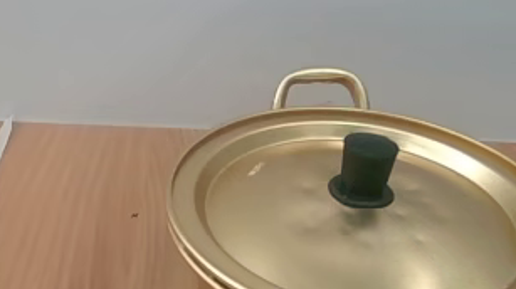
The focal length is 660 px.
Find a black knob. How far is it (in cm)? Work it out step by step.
Location: (363, 170)
Edges: (358, 206), (368, 133)
Span in the image = √((368 - 358)² + (206 - 133)²) = 74 px
Physical span ≈ 3.1 cm
Distance = focal length × physical span / span in the image = 660 × 3.1 / 74 = 27.6 cm
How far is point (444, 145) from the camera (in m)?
0.33
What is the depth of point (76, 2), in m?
0.46
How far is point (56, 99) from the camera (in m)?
0.50
